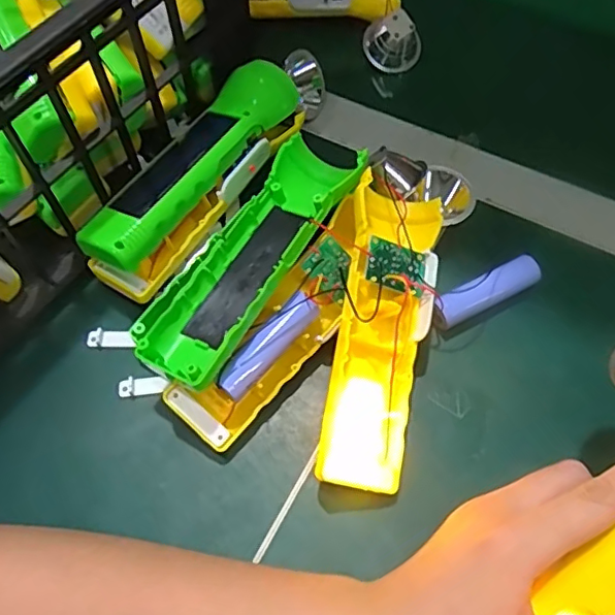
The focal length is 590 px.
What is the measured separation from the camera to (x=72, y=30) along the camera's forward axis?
0.263m

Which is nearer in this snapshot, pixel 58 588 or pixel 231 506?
pixel 58 588

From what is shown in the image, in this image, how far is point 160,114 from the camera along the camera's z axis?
0.361 meters

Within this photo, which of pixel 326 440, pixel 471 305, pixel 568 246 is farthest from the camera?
pixel 568 246

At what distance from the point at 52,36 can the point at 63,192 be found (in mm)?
93

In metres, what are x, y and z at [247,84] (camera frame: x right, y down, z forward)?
(-0.038, -0.141, 0.371)

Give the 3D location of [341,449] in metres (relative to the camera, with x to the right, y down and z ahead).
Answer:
(0.016, 0.068, 0.282)

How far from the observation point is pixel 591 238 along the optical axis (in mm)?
370

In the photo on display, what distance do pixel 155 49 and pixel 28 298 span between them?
162mm

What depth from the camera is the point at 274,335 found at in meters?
0.299

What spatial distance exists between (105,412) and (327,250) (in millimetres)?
149

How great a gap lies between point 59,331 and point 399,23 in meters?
0.321

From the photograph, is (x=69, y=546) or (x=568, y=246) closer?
(x=69, y=546)

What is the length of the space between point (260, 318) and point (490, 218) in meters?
0.172

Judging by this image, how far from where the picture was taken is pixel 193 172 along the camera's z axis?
332 mm

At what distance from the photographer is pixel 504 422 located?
1.007 feet

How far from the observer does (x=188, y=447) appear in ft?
1.001

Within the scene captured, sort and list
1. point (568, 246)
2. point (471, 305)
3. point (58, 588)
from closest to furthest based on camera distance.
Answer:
point (58, 588)
point (471, 305)
point (568, 246)

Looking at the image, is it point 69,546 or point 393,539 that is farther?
point 393,539

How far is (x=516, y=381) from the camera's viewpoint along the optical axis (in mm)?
320

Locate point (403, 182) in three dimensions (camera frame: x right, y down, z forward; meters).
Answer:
(0.057, -0.074, 0.348)

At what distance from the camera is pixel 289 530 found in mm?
286

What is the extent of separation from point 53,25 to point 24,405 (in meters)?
0.191
